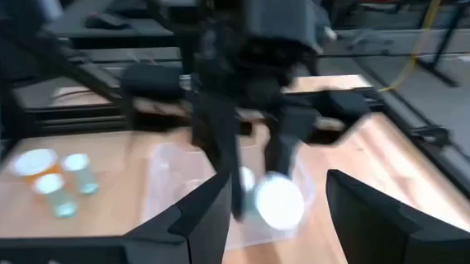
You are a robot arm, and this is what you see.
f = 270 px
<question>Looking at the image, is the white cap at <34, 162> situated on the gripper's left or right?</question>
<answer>From what I can see, left.</answer>
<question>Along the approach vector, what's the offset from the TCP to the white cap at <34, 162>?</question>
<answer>21.4 centimetres more.</answer>
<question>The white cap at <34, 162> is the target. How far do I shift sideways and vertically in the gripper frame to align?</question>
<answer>The gripper should go 30.4 centimetres left and 9.9 centimetres down.</answer>
